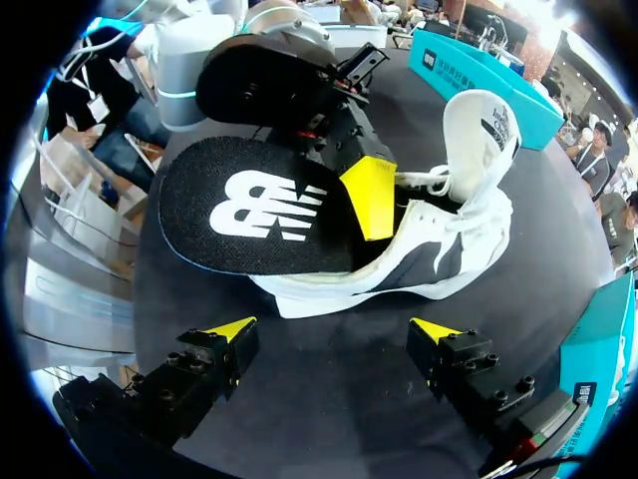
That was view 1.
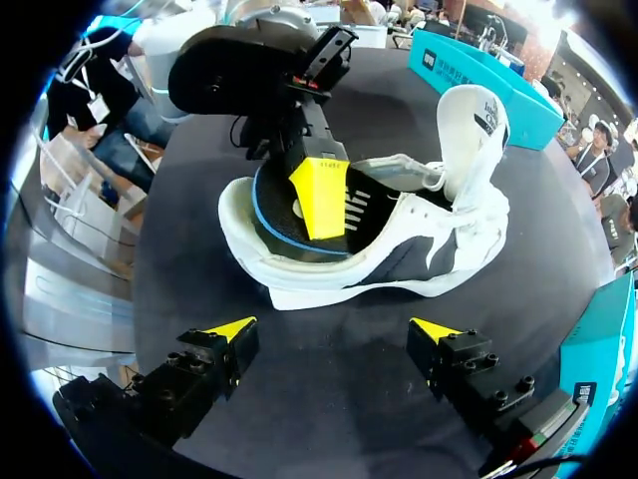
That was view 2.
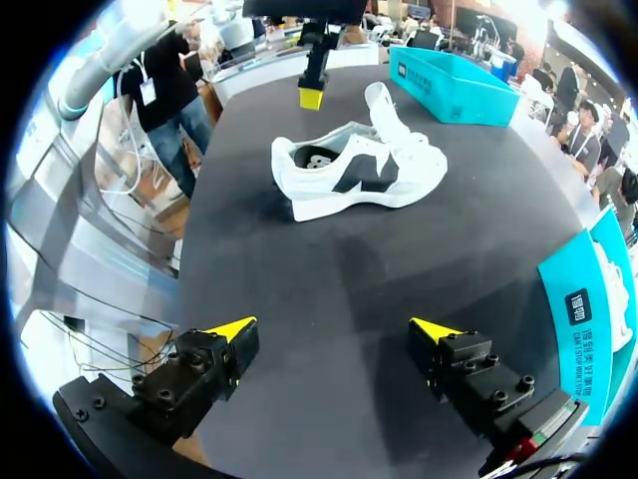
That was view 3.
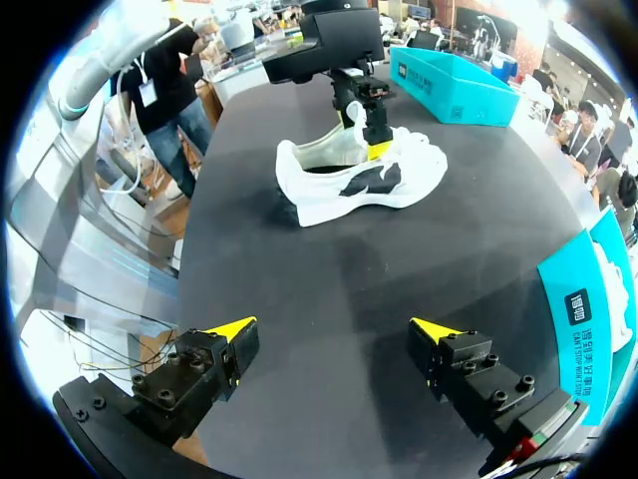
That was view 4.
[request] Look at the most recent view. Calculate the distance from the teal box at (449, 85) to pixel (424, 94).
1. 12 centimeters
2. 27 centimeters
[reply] 1
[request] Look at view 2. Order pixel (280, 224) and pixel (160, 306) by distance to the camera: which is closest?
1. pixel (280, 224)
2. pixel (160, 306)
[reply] 1
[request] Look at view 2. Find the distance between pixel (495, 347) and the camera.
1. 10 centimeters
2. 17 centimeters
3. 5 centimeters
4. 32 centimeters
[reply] 2
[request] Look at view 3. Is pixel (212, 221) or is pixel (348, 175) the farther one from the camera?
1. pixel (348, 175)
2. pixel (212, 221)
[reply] 2
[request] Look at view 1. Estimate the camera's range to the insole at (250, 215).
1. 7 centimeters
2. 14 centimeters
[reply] 1
